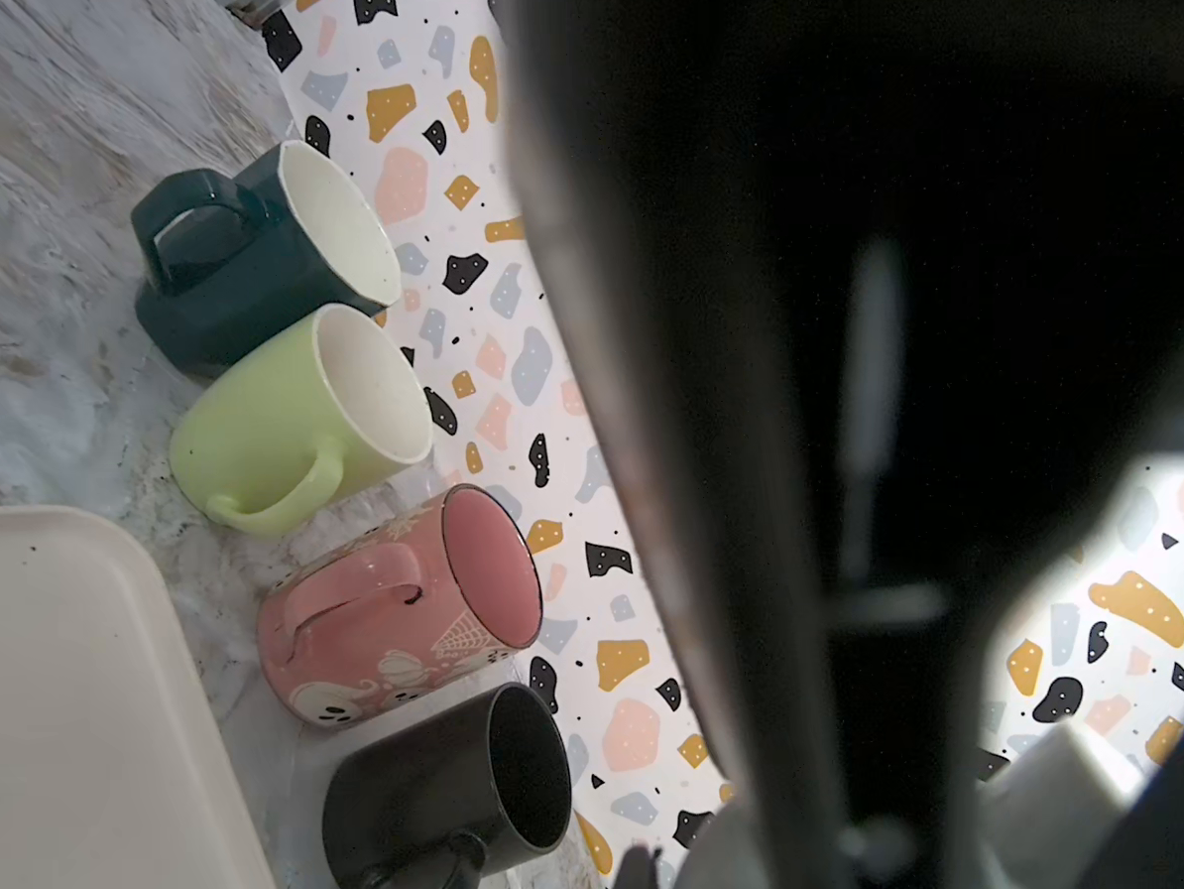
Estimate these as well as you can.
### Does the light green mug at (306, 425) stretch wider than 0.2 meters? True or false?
false

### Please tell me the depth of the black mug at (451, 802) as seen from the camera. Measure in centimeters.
roughly 31.3 centimeters

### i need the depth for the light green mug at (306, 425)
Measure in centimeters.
roughly 30.1 centimeters

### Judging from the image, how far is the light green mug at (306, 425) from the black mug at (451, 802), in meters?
roughly 0.175 meters

